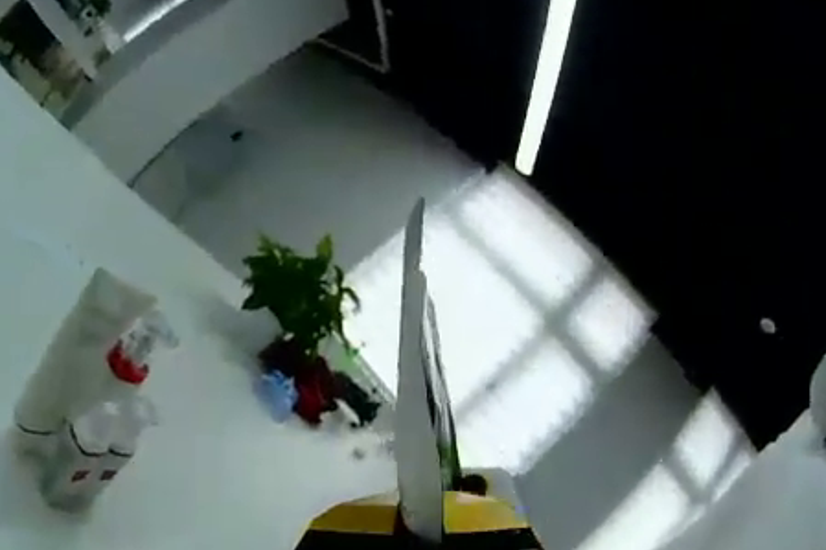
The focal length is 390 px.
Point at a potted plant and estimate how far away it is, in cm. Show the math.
Location: (304, 291)
Opposite edges: (300, 254), (300, 414)
Apparent span = 414 - 254 = 160 px
True span: about 44.7 cm
Depth = focal length * true span / apparent span = 390 * 44.7 / 160 = 109.0 cm
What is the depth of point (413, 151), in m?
2.798
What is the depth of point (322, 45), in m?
3.105
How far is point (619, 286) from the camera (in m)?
2.514
